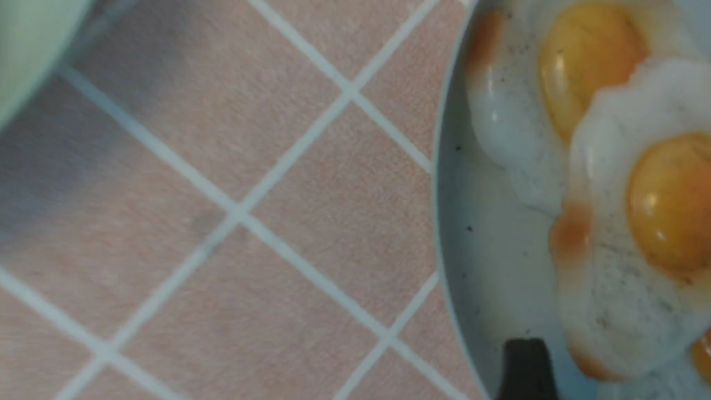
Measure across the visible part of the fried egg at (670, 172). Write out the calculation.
Actual size ≈ 8.9 cm
Endpoints: (628, 378), (694, 61)
Size in the image = sqrt((694 - 628)^2 + (378 - 61)^2) = 324 px
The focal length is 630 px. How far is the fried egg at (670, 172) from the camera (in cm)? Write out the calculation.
Distance = focal length * actual size / size in the image = 630 * 8.9 / 324 = 17.3 cm
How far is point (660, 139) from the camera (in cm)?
16.6
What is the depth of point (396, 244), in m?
0.156
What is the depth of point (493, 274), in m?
0.162
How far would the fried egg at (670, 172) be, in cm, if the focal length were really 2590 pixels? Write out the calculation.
Distance = focal length * actual size / size in the image = 2590 * 8.9 / 324 = 71.1 cm
